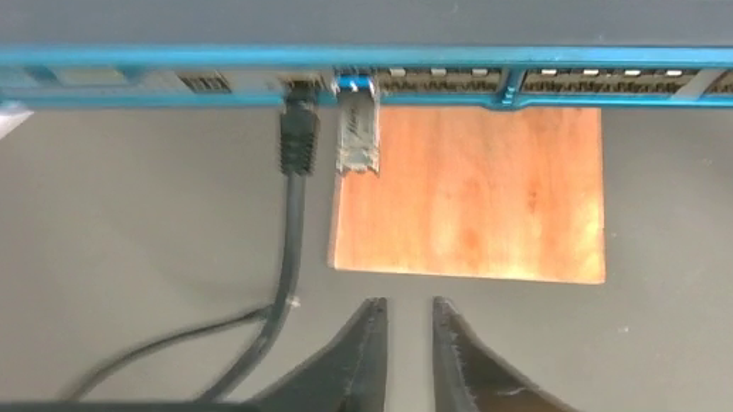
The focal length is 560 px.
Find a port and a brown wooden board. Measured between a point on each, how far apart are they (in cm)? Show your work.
Port: at (549, 79), depth ≈ 19.6 cm
Brown wooden board: at (484, 193), depth ≈ 47.0 cm
Difference across the image ≈ 2.4 cm
Depth difference = 47.0 - 19.6 = 27.4 cm
Distance = sqrt(difference across the image^2 + depth difference^2) = sqrt(2.4^2 + 27.4^2) = 27.5 cm
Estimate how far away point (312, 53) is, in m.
0.180
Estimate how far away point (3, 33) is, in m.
0.183
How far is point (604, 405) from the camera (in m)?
0.441
